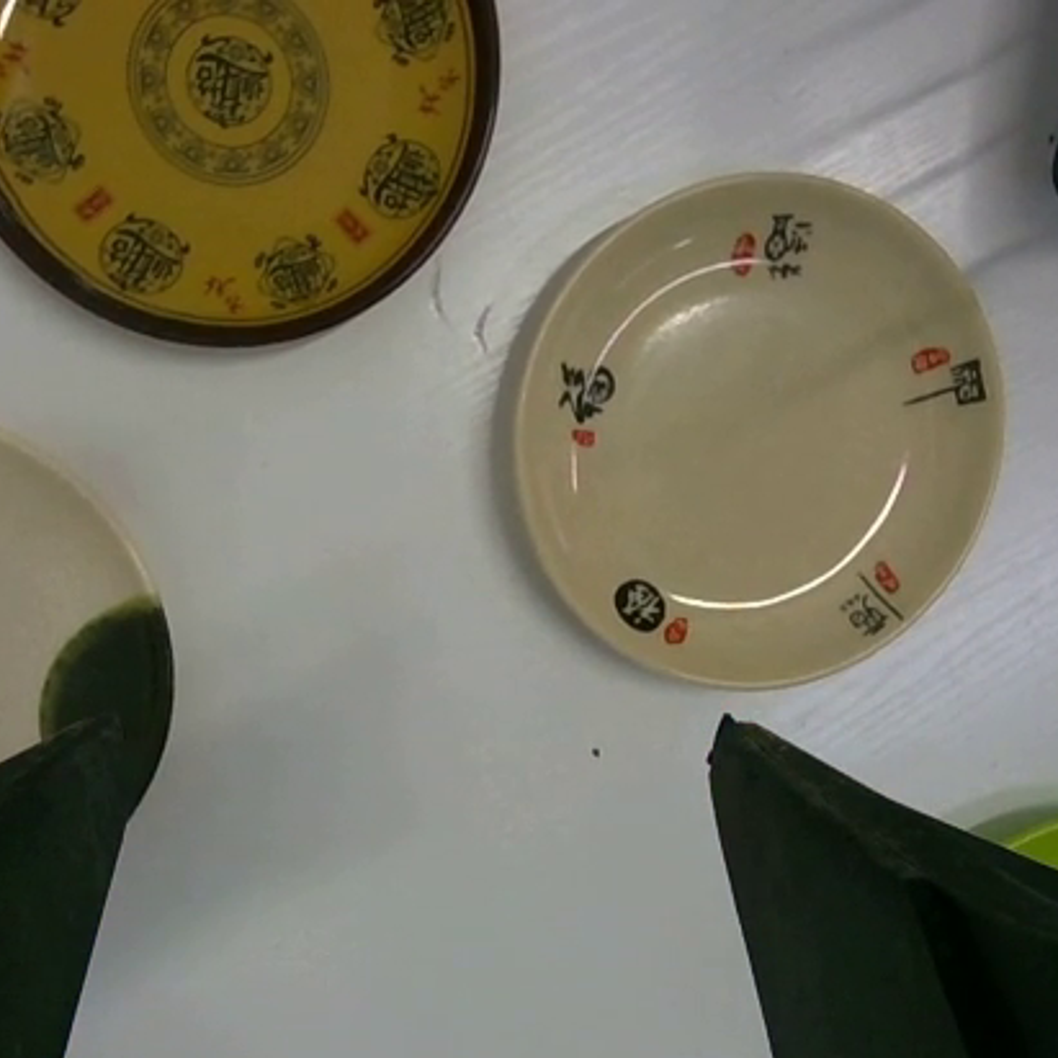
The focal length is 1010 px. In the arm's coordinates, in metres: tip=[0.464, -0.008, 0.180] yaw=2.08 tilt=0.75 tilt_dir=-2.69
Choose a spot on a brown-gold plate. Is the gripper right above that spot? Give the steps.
Brown-gold plate: pixel (227, 173)
Going straight down, the gripper lands at: (408, 613)
Offset right in the picture ≈ -0.049 m
Offset up in the picture ≈ 0.127 m
Picture right, in the arm's axes = (cos(yaw), sin(yaw)) = (cos(2.08), sin(2.08)) = (-0.487, 0.873)
Picture up, in the arm's axes = (-sin(yaw), cos(yaw)) = (-0.873, -0.487)
Move = offset right × picture right + offset up × picture up = -0.049 × (-0.487, 0.873) + 0.127 × (-0.873, -0.487) = (-0.087, -0.105) m
Target = tip + move = (0.464, -0.008) + (-0.087, -0.105) = (0.377, -0.113) m
Length of the move = √((-0.087)² + (-0.105)²) = 0.136 m
Lined up (within 0.02 m)? 0.136 ≥ 0.02, so no
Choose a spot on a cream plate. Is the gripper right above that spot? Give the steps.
Cream plate: pixel (758, 418)
Going straight down, the gripper lands at: (408, 613)
Offset right in the picture ≈ 0.109 m
Offset up in the picture ≈ 0.060 m
Picture right, in the arm's axes = (cos(yaw), sin(yaw)) = (cos(2.08), sin(2.08)) = (-0.487, 0.873)
Picture up, in the arm's axes = (-sin(yaw), cos(yaw)) = (-0.873, -0.487)
Move = offset right × picture right + offset up × picture up = 0.109 × (-0.487, 0.873) + 0.060 × (-0.873, -0.487) = (-0.105, 0.066) m
Target = tip + move = (0.464, -0.008) + (-0.105, 0.066) = (0.359, 0.058) m
Length of the move = √((-0.105)² + 0.066²) = 0.124 m
Lined up (within 0.02 m)? 0.124 ≥ 0.02, so no
